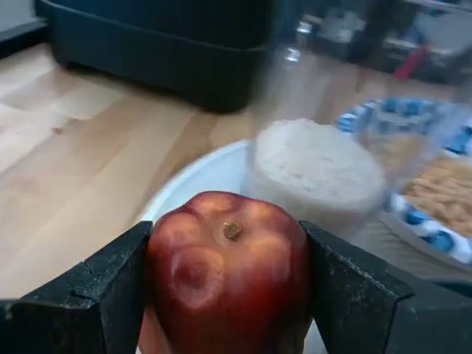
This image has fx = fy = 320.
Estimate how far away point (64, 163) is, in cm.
23.2
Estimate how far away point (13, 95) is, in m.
0.287
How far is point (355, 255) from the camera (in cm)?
7.8
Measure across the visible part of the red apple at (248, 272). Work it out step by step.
Actual size: about 4.5 cm
Endpoints: (146, 272), (310, 272)
Apparent size = 310 - 146 = 164 px
